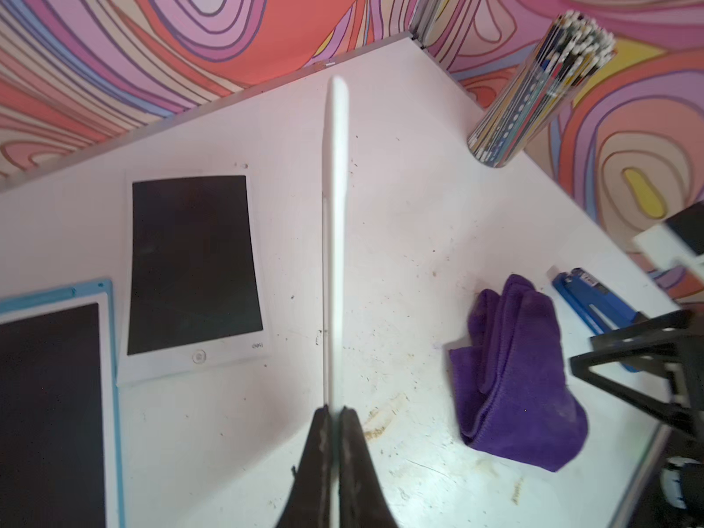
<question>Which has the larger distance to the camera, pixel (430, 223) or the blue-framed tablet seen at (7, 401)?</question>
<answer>pixel (430, 223)</answer>
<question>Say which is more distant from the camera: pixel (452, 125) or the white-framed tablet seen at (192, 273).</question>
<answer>pixel (452, 125)</answer>
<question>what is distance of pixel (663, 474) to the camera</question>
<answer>387 millimeters</answer>
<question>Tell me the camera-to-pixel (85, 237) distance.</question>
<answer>319 millimeters</answer>
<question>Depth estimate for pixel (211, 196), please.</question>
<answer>377 millimeters</answer>
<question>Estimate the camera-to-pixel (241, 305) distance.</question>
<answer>338 millimeters</answer>
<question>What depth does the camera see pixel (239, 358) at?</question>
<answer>317 millimeters</answer>
